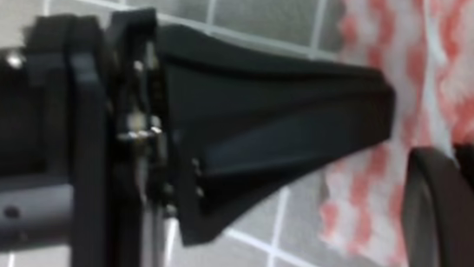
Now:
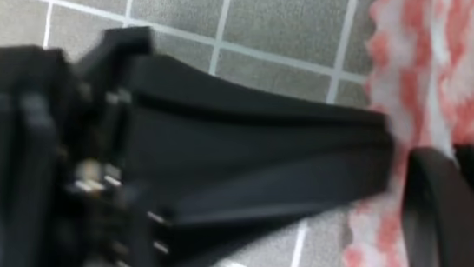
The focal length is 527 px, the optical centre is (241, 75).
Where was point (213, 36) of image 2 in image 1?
[204, 21]
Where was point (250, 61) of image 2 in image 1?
[236, 42]
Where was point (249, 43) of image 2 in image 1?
[235, 26]
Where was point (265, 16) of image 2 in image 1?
[248, 1]
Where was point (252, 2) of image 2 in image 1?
out of view
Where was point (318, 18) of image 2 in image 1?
[295, 3]
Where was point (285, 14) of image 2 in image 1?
out of view
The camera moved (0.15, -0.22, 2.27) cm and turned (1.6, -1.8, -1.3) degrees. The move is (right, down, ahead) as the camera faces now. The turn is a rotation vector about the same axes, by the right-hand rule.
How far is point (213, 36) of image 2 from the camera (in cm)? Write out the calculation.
In image 1: (204, 21)
Lens distortion: small
Without the rotation = (204, 21) rotated by (-1.6, 1.8, 1.3) degrees = (222, 35)
Shift in x = 222 - 213 = 9 px, too small to triangulate
Estimated depth ≈ 19.5 cm
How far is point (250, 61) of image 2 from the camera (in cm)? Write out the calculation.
In image 1: (236, 42)
Lens distortion: small
Without the rotation = (236, 42) rotated by (-1.6, 1.8, 1.3) degrees = (253, 57)
Shift in y = 57 - 61 = -4 px, too small to triangulate
Estimated depth ≈ 18.7 cm
